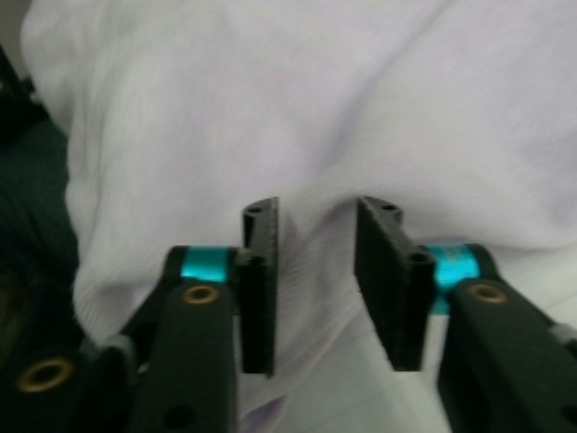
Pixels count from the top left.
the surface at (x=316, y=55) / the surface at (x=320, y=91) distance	0.018 m
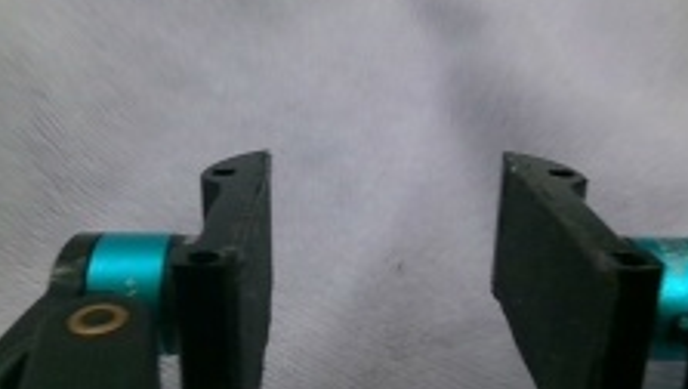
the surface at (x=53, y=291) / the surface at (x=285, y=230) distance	0.045 m
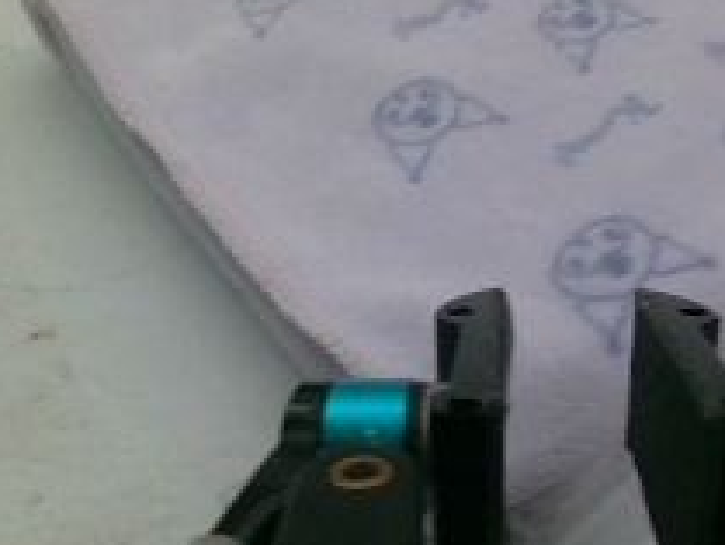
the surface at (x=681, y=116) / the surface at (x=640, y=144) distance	0.014 m
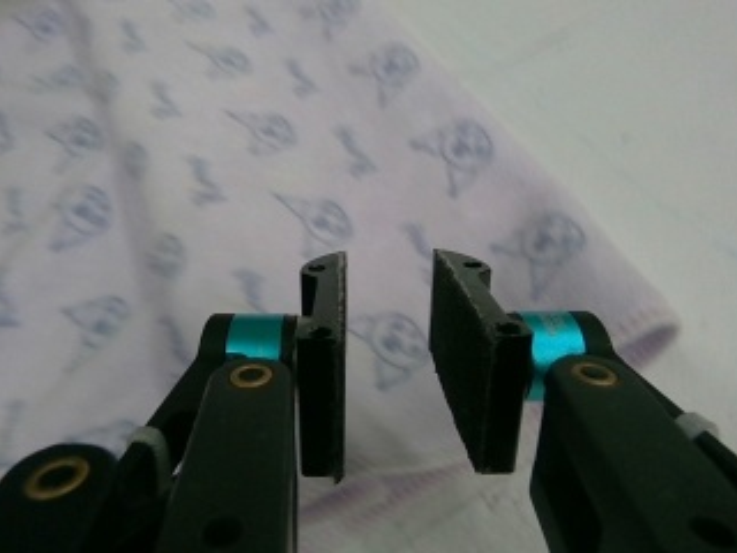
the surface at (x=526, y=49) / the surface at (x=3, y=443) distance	0.252 m
